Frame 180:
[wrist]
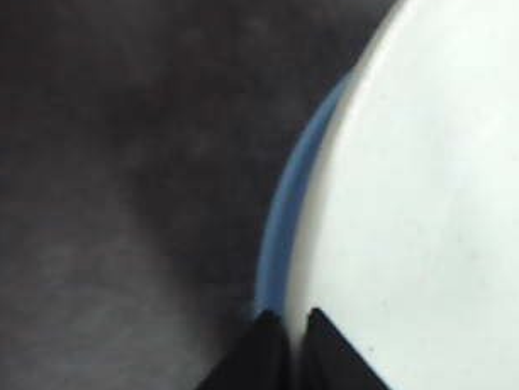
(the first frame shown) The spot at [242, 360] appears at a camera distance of 106 mm.
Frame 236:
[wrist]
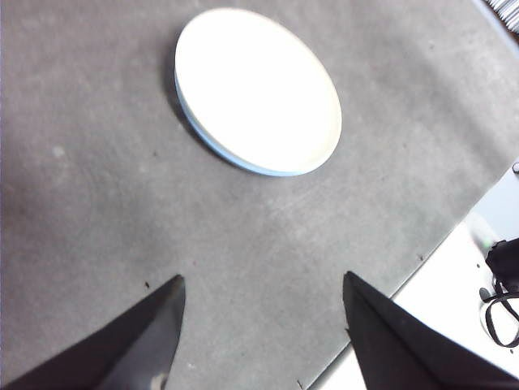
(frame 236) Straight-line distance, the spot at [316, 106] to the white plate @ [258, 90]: 79 mm.
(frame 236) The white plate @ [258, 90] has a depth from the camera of 448 mm.
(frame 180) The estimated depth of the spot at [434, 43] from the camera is 154 mm.
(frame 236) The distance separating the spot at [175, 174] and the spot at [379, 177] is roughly 268 mm.
